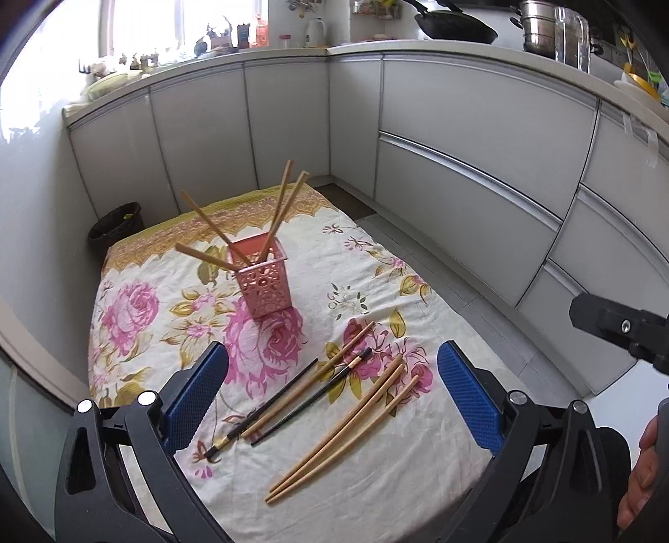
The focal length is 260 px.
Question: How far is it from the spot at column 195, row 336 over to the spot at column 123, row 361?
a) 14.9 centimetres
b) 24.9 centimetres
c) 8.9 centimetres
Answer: a) 14.9 centimetres

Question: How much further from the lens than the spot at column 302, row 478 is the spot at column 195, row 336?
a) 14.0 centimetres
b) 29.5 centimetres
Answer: a) 14.0 centimetres

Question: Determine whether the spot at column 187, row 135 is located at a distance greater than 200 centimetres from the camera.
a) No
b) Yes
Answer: a) No

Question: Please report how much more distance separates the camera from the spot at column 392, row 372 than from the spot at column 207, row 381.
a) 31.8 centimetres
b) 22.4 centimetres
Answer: b) 22.4 centimetres

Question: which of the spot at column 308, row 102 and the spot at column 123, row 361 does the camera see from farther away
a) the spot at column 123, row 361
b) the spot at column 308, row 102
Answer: b) the spot at column 308, row 102

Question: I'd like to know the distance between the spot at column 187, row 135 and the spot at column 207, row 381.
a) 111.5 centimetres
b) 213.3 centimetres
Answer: a) 111.5 centimetres

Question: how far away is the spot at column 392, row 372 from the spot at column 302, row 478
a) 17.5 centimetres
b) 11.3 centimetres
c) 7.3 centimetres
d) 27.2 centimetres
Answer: a) 17.5 centimetres

